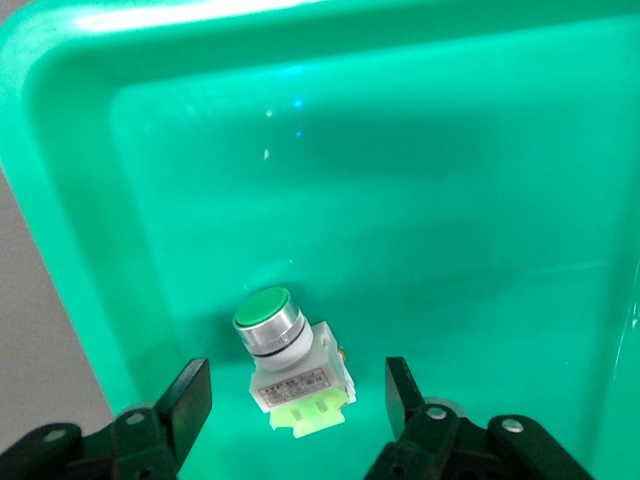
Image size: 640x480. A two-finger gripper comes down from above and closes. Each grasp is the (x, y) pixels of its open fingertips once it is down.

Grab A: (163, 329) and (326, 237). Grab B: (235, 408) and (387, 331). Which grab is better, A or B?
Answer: B

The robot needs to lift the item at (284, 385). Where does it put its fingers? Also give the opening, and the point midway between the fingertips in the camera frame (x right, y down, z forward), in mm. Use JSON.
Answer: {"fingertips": [[238, 372], [352, 324]], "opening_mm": 60, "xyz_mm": [-14, 49, 180]}

